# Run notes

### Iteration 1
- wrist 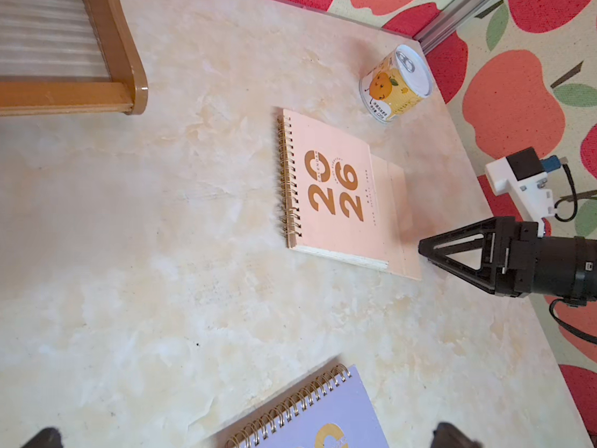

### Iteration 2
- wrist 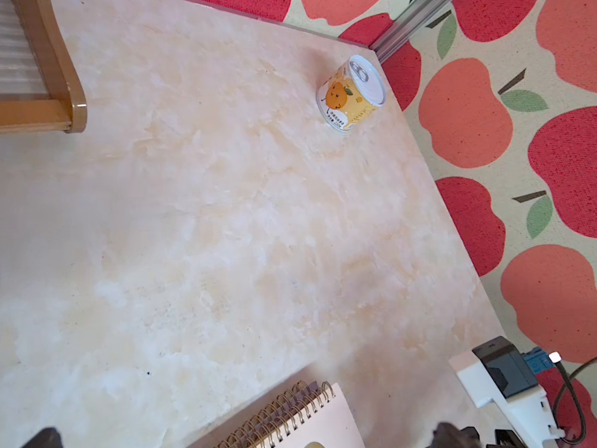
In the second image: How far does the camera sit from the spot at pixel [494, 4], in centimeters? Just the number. 67.7
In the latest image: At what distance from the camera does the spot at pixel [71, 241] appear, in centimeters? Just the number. 23.9
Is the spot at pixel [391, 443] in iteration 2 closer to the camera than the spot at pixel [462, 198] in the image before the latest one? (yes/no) yes
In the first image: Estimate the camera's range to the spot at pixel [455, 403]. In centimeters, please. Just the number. 44.0
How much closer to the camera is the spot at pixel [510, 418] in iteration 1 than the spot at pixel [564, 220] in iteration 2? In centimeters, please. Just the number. 15.4
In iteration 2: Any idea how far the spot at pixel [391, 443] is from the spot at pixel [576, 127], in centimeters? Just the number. 53.4
